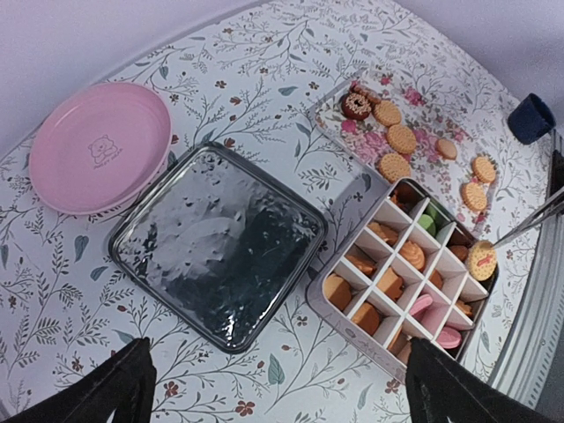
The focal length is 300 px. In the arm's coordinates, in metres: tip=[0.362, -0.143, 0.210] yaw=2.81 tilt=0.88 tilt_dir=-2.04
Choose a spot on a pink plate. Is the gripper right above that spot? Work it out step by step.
Pink plate: pixel (102, 144)
Going straight down, the gripper lands at: (246, 342)
Offset right in the image ≈ -0.197 m
Offset up in the image ≈ 0.220 m
Image right, in the arm's axes = (cos(yaw), sin(yaw)) = (cos(2.81), sin(2.81)) = (-0.946, 0.326)
Image up, in the arm's axes = (-sin(yaw), cos(yaw)) = (-0.326, -0.946)
Move = offset right · image right + offset up · image up = -0.197 · (-0.946, 0.326) + 0.220 · (-0.326, -0.946) = (0.115, -0.272) m
Goal = tip + move = (0.362, -0.143) + (0.115, -0.272) = (0.477, -0.415) m
Distance to move = √(0.115² + (-0.272)²) = 0.295 m
Lined up (within 0.02 m)? 0.295 ≥ 0.02, so no
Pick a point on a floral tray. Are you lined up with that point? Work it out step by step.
Floral tray: pixel (361, 137)
Going straight down, the gripper lands at: (246, 342)
Offset right in the image ≈ 0.150 m
Offset up in the image ≈ 0.266 m
Image right, in the arm's axes = (cos(yaw), sin(yaw)) = (cos(2.81), sin(2.81)) = (-0.946, 0.326)
Image up, in the arm's axes = (-sin(yaw), cos(yaw)) = (-0.326, -0.946)
Move = offset right · image right + offset up · image up = 0.150 · (-0.946, 0.326) + 0.266 · (-0.326, -0.946) = (-0.229, -0.203) m
Goal = tip + move = (0.362, -0.143) + (-0.229, -0.203) = (0.133, -0.346) m
Distance to move = √((-0.229)² + (-0.203)²) = 0.306 m
Lined up (within 0.02 m)? 0.306 ≥ 0.02, so no
